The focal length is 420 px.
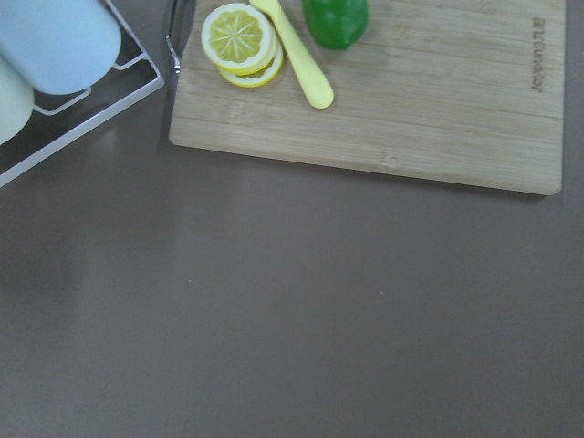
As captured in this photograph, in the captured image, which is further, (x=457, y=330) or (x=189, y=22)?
(x=189, y=22)

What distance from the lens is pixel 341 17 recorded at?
32.9 centimetres

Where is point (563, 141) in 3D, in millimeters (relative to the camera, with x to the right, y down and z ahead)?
(239, -70, 373)

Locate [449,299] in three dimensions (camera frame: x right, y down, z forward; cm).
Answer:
(13.1, 6.5, 35.4)

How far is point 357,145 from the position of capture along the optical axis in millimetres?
356

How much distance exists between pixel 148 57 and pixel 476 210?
0.313 m

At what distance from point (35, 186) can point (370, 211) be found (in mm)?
289

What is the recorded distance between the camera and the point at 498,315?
0.352 m

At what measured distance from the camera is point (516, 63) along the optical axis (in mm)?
367

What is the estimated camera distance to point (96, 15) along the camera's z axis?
27.1cm

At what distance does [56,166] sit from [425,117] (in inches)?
12.61

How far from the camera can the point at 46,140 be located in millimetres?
365

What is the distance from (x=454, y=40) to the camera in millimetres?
369

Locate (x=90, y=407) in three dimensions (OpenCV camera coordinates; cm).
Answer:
(-16.2, 15.0, 34.1)

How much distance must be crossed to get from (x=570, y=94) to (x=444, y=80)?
0.121 meters

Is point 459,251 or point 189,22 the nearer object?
point 459,251

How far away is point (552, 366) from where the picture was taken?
0.347m

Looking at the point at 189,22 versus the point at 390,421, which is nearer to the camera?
the point at 390,421

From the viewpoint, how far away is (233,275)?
14.00 inches

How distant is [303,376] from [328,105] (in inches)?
8.81

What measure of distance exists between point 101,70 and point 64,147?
114 mm
